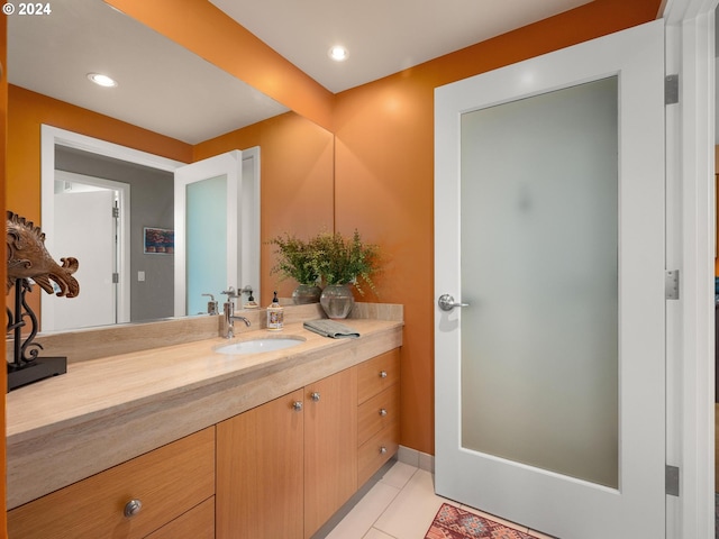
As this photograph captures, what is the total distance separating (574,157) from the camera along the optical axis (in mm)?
1514

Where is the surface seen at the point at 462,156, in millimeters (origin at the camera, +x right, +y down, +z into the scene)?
(530, -582, 1750)

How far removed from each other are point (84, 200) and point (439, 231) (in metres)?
1.51

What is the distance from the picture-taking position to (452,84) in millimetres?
1755

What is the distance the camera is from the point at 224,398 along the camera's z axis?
3.31ft

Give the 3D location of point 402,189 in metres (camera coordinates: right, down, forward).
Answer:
(0.27, -0.49, 2.08)

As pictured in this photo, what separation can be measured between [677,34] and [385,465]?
7.94ft

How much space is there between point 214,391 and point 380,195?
1.54 m

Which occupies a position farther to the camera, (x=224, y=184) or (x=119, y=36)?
(x=224, y=184)

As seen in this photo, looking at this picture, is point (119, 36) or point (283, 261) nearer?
point (119, 36)

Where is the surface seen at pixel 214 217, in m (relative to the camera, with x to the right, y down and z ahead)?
(-0.72, -0.26, 1.68)

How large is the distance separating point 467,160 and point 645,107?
70cm

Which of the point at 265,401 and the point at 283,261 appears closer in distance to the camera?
the point at 265,401

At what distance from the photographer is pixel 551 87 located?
1517mm

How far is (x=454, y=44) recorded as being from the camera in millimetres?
1889

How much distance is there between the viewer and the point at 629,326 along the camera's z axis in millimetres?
1356

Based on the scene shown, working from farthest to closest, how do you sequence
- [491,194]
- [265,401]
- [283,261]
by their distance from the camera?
[283,261]
[491,194]
[265,401]

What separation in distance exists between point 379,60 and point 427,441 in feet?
7.47

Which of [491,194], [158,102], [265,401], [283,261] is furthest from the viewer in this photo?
[283,261]

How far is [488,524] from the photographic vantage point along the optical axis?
155 cm

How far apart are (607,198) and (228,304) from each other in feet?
5.67

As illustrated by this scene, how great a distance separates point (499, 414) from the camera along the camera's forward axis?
1662 millimetres

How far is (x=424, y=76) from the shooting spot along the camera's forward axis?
2.03 metres
